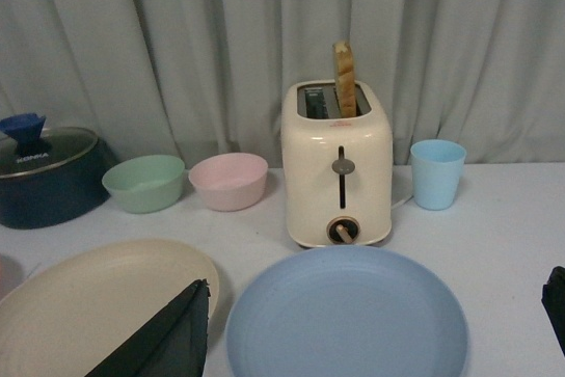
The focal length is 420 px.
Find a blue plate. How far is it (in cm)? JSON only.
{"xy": [348, 338], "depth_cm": 39.5}
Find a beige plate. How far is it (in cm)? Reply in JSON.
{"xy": [87, 320], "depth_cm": 42.1}
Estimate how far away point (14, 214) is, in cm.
55.6
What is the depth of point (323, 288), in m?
0.45
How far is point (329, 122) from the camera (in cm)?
45.7
